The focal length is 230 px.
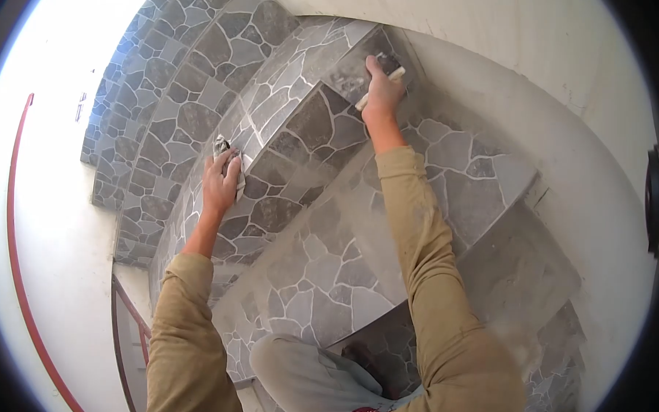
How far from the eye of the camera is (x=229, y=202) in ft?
1.400

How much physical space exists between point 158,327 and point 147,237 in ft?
2.651

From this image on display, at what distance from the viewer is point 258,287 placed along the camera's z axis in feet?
2.158

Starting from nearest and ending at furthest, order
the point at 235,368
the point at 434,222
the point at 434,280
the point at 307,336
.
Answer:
the point at 434,280 < the point at 434,222 < the point at 307,336 < the point at 235,368

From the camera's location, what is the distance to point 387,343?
23.01 inches

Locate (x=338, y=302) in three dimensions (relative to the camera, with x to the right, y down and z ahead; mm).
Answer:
(22, 219, 482)

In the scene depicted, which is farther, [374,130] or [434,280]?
[374,130]

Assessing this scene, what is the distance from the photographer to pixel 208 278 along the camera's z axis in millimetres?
334

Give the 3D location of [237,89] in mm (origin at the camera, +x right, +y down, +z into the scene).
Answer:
(-282, -358, 586)

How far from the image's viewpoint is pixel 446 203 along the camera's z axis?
15.69 inches

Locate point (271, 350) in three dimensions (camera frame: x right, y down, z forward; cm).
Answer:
(-10.5, 27.2, 35.0)

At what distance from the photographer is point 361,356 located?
0.575 metres

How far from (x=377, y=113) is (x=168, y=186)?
762 millimetres

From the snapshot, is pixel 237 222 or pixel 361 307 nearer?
pixel 361 307

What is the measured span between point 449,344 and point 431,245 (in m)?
0.148

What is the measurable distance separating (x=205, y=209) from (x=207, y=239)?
7.4cm

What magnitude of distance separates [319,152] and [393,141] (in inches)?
7.91

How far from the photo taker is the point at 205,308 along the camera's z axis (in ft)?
1.011

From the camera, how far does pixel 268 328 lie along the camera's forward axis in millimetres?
591

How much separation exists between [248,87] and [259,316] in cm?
69.8

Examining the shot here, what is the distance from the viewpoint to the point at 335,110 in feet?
1.418

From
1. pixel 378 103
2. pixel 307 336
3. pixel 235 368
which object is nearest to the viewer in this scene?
pixel 378 103

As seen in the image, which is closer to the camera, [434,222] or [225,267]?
[434,222]
